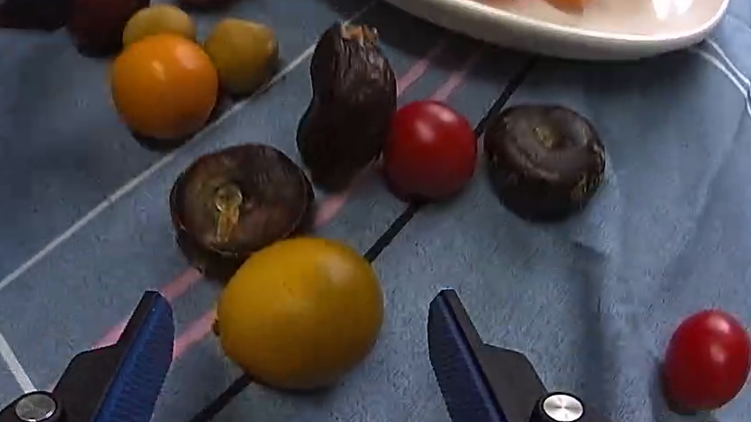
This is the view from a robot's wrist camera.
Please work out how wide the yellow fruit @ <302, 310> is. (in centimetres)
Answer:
The physical width of the yellow fruit @ <302, 310> comes out to 3.6 centimetres.
